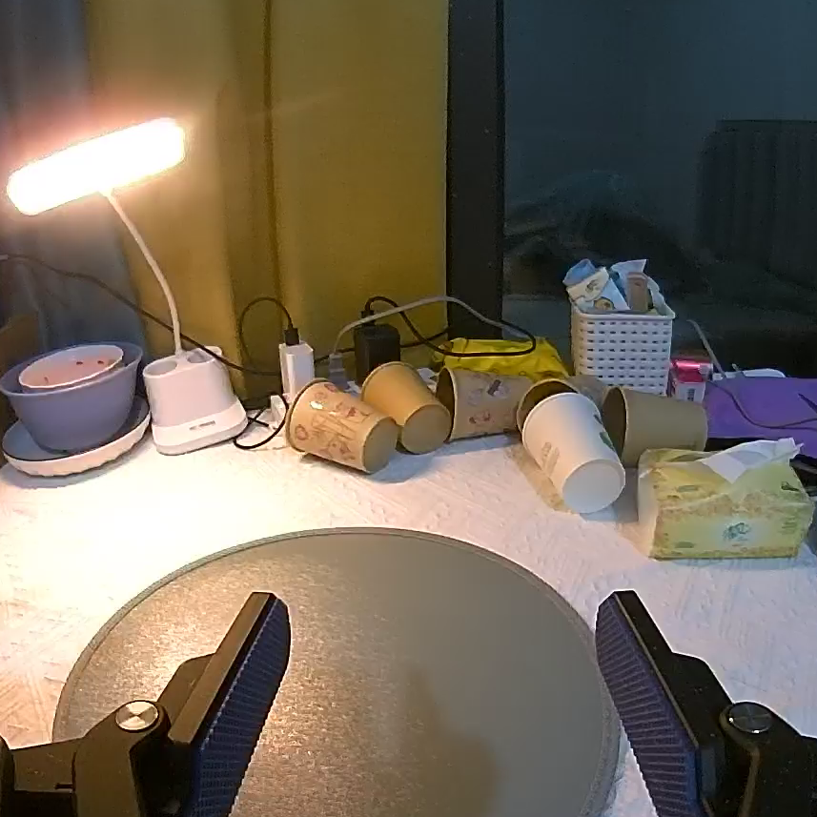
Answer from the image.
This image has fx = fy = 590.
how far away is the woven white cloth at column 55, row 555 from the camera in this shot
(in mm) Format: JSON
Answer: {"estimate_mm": 397}
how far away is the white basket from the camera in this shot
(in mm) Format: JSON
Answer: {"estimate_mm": 567}
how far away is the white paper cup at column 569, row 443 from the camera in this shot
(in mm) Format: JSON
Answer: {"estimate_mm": 447}
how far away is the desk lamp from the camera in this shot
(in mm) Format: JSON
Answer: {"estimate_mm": 588}
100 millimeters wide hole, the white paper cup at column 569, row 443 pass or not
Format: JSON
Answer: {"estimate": true}
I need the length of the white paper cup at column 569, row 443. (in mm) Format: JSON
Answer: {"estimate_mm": 101}
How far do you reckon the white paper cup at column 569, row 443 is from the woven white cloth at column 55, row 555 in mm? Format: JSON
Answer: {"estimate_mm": 425}
